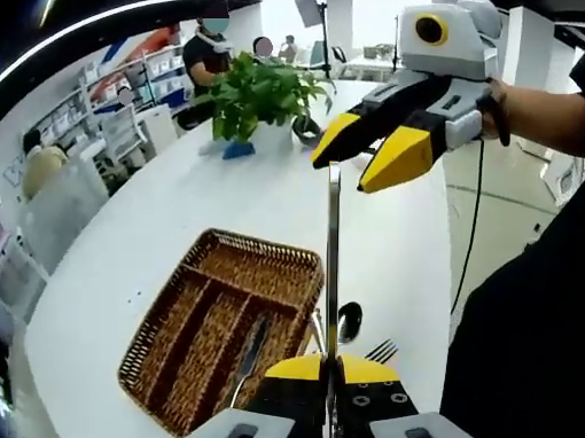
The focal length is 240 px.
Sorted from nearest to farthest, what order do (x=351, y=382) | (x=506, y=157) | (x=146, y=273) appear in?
1. (x=351, y=382)
2. (x=146, y=273)
3. (x=506, y=157)

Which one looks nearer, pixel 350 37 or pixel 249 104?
pixel 249 104

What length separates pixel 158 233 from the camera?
569 mm

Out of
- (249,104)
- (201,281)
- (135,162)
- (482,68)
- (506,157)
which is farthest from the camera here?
(135,162)

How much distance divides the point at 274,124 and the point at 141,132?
2418mm

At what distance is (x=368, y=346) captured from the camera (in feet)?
0.97

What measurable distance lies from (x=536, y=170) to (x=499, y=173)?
0.79 m

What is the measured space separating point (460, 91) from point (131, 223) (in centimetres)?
81.4

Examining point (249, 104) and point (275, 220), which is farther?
point (249, 104)

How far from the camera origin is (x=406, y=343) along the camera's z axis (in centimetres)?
28.6

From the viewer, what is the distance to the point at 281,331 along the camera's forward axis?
1.089 feet

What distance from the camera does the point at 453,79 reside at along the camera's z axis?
5.16 inches

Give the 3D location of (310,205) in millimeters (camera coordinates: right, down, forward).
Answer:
(40, -29, 542)

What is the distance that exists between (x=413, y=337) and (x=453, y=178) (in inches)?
75.67

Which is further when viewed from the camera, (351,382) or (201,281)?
(201,281)

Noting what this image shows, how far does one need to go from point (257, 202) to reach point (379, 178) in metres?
0.48

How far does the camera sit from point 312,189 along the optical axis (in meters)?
0.58

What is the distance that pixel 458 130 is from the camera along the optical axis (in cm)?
11.5

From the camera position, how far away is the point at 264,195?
1.961 feet

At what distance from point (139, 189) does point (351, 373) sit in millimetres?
957

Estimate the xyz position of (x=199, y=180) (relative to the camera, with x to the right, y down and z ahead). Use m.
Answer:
(-0.300, -0.124, 0.725)

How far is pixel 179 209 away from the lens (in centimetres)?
62.7

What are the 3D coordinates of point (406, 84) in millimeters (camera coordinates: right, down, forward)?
(84, -108, 153)
